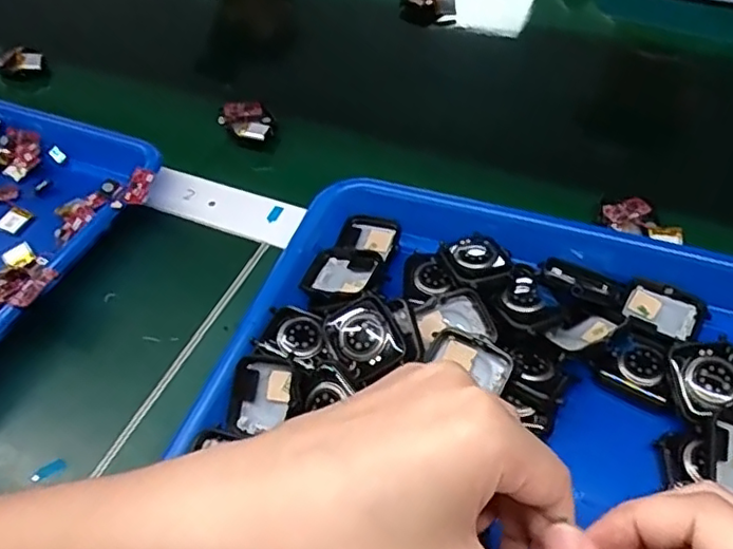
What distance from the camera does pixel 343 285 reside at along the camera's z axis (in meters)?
0.365

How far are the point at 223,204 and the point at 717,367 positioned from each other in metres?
0.332

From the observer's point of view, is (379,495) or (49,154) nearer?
(379,495)

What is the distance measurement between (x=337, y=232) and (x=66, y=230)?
7.51 inches

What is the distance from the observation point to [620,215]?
1.367ft

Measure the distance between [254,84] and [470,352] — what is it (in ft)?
4.080

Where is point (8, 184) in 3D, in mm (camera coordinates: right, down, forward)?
(-271, -68, 485)

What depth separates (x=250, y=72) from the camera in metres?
1.410

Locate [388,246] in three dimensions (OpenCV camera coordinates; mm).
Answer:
(13, -17, 393)

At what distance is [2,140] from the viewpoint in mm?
515

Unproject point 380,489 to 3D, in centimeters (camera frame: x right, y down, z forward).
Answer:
(0.4, 5.8, 17.3)

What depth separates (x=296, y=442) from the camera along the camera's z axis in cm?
18.9

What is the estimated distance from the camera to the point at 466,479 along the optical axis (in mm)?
177

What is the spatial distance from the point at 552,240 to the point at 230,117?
27.8 cm

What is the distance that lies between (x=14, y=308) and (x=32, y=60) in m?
0.332

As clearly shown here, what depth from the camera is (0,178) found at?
1.601 ft

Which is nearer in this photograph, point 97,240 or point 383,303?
point 383,303

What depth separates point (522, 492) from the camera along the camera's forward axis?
0.626 ft

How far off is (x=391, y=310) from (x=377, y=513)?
6.38 inches

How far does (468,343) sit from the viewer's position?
0.322m

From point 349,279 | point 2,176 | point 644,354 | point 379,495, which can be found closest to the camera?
point 379,495

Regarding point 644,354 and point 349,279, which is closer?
point 644,354

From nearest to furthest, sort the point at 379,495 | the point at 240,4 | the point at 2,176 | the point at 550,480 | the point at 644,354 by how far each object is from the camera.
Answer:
the point at 379,495 < the point at 550,480 < the point at 644,354 < the point at 2,176 < the point at 240,4
